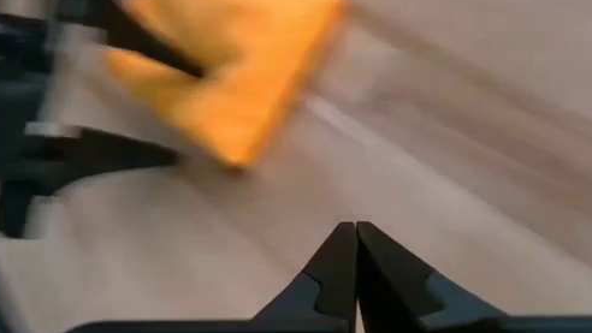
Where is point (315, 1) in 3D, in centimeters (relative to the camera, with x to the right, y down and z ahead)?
(1.1, -9.2, 21.9)

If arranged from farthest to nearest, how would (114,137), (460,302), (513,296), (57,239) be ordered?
(57,239)
(114,137)
(513,296)
(460,302)

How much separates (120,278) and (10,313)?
0.511 ft

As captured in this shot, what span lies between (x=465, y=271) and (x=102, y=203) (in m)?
0.27

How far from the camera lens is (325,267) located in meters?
0.07

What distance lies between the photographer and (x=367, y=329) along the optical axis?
86 millimetres

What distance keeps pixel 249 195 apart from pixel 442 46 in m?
0.14

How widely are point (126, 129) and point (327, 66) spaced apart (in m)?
0.18

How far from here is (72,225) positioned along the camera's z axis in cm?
33.2

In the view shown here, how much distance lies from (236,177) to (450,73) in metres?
0.14

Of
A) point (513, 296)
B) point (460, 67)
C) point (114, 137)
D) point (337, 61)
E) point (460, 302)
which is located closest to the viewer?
point (460, 302)

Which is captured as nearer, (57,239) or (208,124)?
(208,124)

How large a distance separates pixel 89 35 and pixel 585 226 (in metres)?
0.39

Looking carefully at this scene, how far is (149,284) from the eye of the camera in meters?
0.27

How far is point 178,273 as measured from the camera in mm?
261

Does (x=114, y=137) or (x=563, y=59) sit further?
(x=114, y=137)

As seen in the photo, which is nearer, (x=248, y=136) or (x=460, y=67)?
(x=460, y=67)

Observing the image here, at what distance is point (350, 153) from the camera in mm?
208

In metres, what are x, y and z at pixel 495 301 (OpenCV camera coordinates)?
(0.086, 0.058, 0.162)

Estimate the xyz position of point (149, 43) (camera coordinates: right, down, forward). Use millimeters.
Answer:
(-87, -73, 237)

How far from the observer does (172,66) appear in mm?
245

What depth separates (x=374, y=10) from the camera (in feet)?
0.70

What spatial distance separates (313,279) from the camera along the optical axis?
7.0cm
